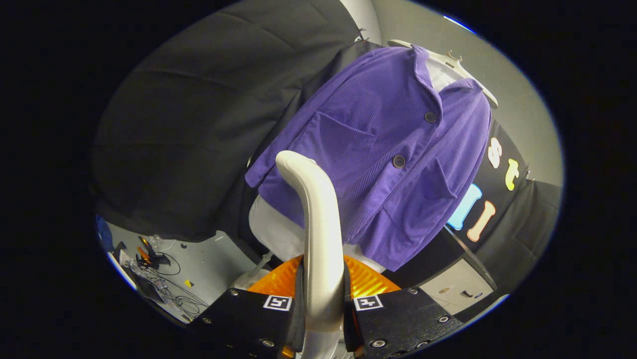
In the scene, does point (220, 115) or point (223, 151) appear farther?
point (223, 151)

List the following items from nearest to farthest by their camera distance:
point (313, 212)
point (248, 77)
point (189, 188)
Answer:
point (313, 212) < point (248, 77) < point (189, 188)

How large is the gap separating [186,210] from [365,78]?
0.970m

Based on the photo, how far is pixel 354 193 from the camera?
0.239 meters

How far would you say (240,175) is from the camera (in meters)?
0.769

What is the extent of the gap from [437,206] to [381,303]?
22.8cm

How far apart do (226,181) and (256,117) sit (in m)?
0.389

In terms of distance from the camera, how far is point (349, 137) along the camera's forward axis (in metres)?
0.248

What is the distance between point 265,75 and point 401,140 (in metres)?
0.709

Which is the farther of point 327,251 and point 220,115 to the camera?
point 220,115

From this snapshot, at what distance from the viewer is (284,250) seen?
28.5cm

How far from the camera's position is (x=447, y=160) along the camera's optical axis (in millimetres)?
212

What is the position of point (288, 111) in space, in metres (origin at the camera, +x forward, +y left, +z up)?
(0.735, 0.175, 0.429)

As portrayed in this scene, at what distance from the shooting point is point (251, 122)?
65.5 cm

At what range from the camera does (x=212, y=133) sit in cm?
55.9

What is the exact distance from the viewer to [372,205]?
206mm

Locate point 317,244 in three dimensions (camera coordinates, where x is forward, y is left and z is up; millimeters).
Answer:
(111, 5, -48)
